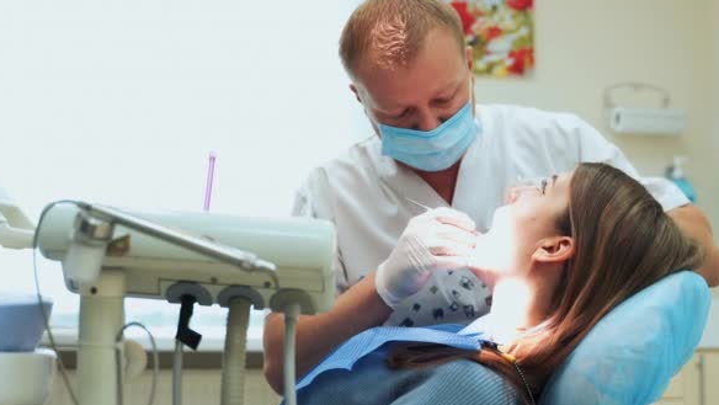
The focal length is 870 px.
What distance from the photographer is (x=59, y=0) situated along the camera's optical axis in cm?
287

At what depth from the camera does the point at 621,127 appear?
3.30m

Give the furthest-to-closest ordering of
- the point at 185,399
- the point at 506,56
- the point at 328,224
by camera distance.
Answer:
the point at 506,56 → the point at 185,399 → the point at 328,224

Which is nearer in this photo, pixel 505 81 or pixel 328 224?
pixel 328 224

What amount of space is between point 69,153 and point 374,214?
55.6 inches

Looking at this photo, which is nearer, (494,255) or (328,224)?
(328,224)

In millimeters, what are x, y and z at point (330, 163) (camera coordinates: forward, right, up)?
(1860, -62, 84)

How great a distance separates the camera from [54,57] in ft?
9.37

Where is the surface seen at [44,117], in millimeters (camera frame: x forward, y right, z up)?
(2820, -1016, 274)

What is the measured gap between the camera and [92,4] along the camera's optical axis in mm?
2902

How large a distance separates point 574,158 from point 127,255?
1139 millimetres

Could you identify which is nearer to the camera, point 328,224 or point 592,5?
point 328,224

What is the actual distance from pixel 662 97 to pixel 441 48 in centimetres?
215

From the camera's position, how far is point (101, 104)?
113 inches

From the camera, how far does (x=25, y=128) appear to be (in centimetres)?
280

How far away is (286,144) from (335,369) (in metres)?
1.66

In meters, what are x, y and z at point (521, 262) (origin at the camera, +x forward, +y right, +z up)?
(1.53, 0.28, -0.11)

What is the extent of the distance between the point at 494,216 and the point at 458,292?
0.16 m

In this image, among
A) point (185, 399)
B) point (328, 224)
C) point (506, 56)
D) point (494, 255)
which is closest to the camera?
point (328, 224)

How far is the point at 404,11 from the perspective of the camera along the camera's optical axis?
1.63 metres

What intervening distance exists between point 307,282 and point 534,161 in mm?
946

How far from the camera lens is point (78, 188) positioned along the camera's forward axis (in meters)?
2.81

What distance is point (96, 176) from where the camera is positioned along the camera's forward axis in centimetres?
283
